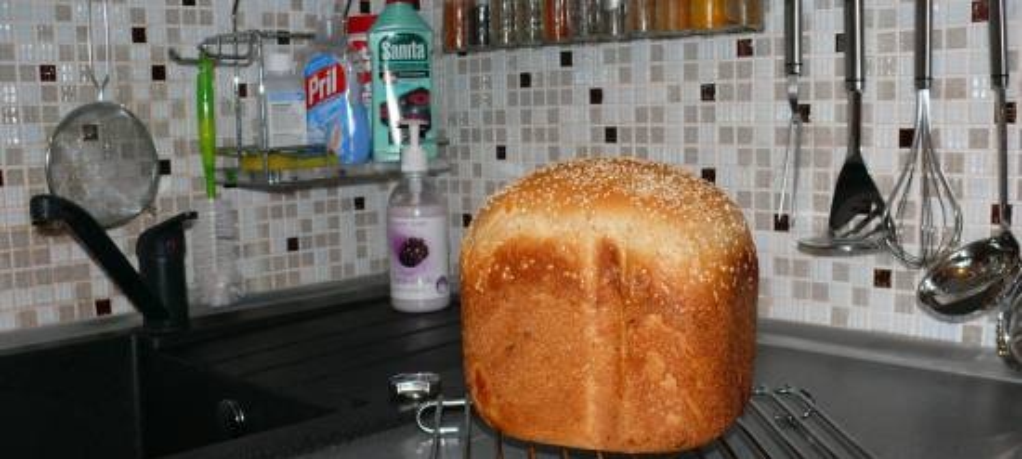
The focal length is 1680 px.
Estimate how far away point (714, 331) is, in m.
1.105
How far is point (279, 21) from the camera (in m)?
1.654
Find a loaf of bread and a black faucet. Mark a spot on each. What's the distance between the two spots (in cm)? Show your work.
Loaf of bread: at (610, 307), depth ~ 109.3 cm
Black faucet: at (151, 255), depth ~ 149.8 cm
Difference in the image plane ~ 38.6 cm
Depth difference = 149.8 - 109.3 = 40.5 cm
Distance = sqrt(difference in the image plane**2 + depth difference**2) = sqrt(38.6**2 + 40.5**2) = 55.9 cm
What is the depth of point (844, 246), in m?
1.389
